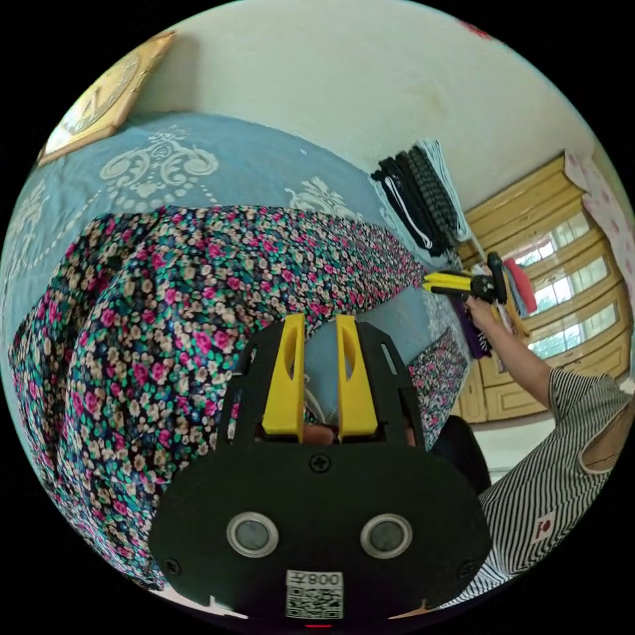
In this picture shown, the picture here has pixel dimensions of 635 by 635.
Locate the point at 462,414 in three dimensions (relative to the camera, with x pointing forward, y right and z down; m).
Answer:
(1.472, 1.502, 0.964)

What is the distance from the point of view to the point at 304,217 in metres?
0.334

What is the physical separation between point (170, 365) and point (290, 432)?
165mm

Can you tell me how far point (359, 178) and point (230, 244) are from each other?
0.663m

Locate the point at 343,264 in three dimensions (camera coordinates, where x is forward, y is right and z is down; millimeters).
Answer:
(349, 48, -113)

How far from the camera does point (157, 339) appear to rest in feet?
0.486

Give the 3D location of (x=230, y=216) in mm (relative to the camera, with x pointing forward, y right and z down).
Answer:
(238, -135, -161)

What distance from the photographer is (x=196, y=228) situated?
0.660ft

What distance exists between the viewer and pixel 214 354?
17.7cm

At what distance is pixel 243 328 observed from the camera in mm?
204

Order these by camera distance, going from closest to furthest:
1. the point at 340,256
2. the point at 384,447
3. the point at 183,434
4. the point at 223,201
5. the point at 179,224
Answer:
the point at 384,447, the point at 183,434, the point at 179,224, the point at 223,201, the point at 340,256

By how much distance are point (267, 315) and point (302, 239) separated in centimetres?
16.1

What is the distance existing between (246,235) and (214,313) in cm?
13.6

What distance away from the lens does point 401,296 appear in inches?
17.50

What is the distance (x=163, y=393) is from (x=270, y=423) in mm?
156

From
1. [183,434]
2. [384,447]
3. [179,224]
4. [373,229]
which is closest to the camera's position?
[384,447]

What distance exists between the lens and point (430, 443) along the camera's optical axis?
333 mm

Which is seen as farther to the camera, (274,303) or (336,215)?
(336,215)

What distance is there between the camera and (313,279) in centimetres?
29.5

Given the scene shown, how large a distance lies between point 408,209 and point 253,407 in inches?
30.88

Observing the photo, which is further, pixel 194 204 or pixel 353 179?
pixel 353 179

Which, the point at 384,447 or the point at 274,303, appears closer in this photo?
the point at 384,447

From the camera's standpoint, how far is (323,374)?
25.1 cm
